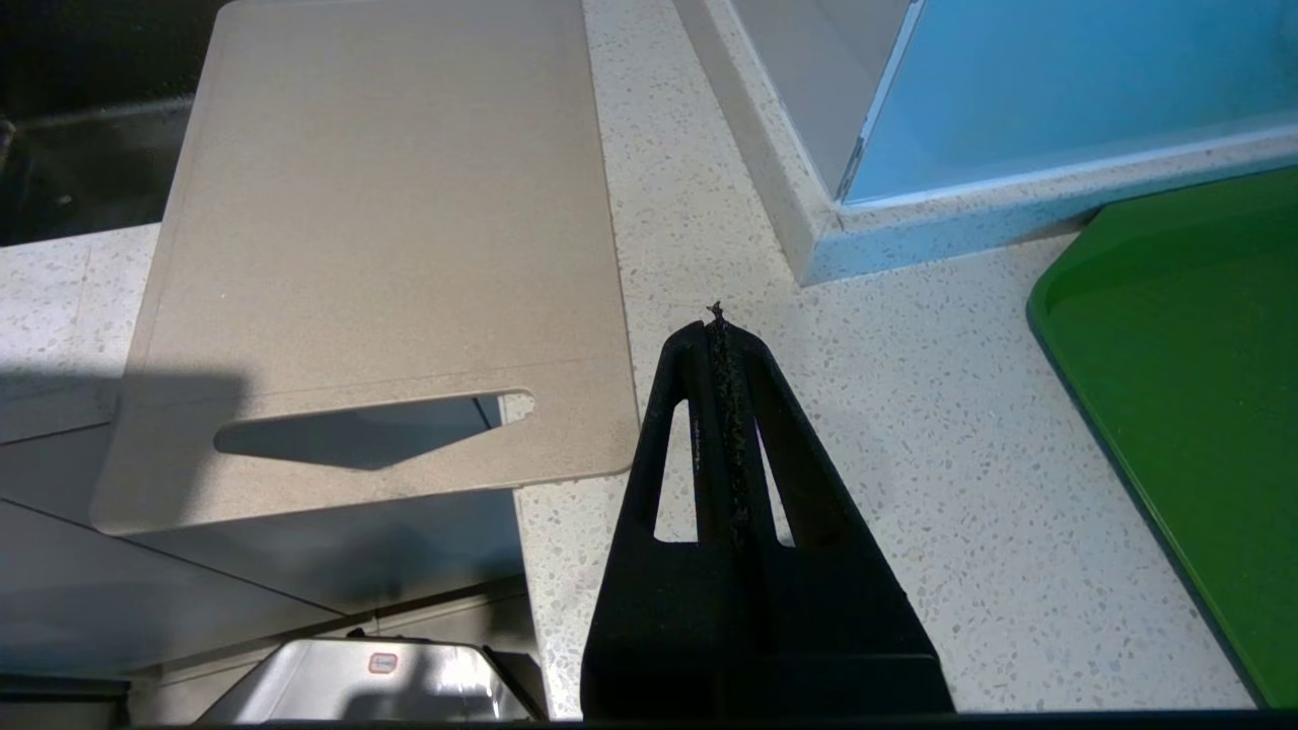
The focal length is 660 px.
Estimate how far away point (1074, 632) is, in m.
0.283
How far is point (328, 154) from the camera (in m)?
0.405
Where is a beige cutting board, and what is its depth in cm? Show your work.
Location: (385, 272)
Edges: (151, 271), (610, 214)
Apparent size = √((610 − 151)² + (271 − 214)²) = 463 px
Physical size ≈ 26.0 cm
Distance from the camera = focal length × physical size / apparent size = 660 × 26.0 / 463 = 37.1 cm
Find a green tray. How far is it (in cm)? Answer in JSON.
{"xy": [1164, 297], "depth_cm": 36.7}
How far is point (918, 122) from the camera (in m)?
0.295
